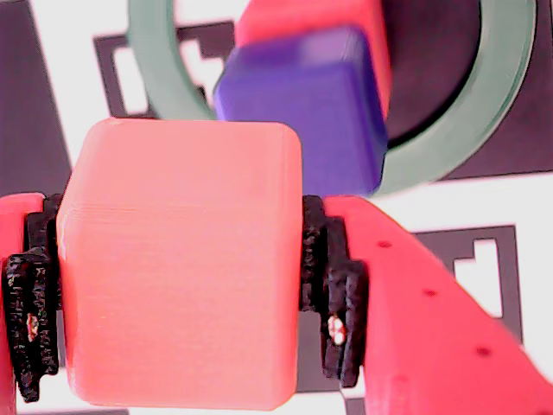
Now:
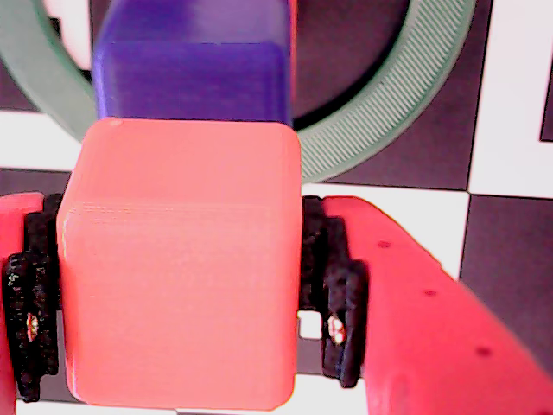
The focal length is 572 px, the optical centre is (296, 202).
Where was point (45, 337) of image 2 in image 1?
on the gripper
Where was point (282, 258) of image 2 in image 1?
moved
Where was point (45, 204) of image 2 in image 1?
on the gripper
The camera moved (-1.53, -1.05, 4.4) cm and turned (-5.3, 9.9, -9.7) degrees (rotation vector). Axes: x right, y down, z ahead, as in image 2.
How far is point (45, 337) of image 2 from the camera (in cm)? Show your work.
In image 1: it moves with the camera, so can't triangulate
Depth by eye ≈ 11.0 cm
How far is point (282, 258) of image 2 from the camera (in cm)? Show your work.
In image 1: it moved, so can't triangulate
Depth by eye ≈ 10.7 cm
